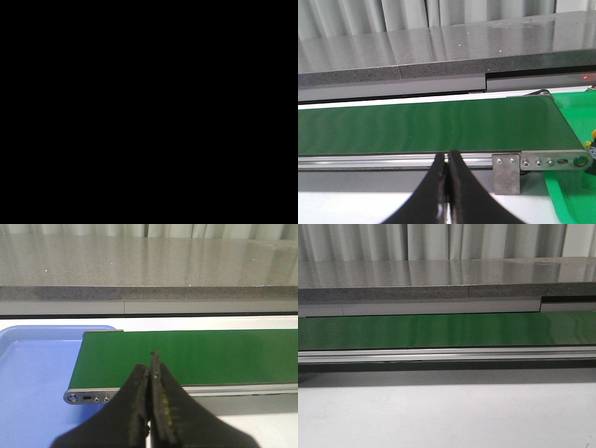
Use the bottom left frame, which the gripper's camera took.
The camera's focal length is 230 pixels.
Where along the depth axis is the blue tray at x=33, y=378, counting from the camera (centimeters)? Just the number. 43.0
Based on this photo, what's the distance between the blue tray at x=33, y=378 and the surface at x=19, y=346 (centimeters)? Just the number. 11.9
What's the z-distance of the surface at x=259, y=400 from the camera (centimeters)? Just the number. 40.5
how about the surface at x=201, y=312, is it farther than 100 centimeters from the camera no
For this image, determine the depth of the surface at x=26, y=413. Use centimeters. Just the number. 36.4
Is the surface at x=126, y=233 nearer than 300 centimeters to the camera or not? yes
